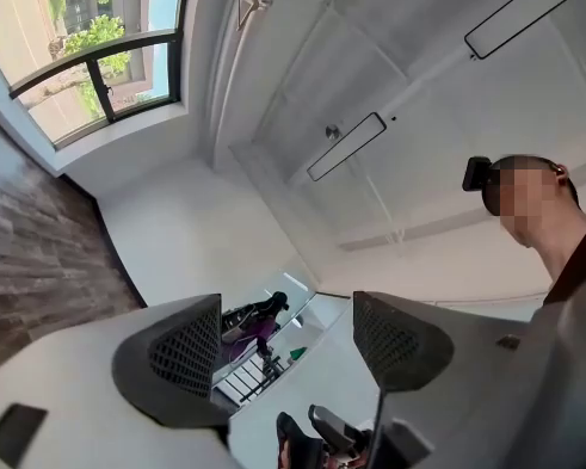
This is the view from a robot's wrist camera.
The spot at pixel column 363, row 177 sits 2.16 metres from the camera.
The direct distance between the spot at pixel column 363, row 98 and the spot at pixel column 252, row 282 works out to 2.83 metres.
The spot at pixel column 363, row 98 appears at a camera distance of 1.62 metres.
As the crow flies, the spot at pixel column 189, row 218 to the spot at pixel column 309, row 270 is 2.10 metres.
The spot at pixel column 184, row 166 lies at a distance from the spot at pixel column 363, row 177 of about 2.70 metres.
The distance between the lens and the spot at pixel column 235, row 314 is 1.66 metres.
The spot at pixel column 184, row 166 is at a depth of 2.49 metres.
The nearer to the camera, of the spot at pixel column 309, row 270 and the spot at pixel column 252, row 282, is the spot at pixel column 252, row 282.
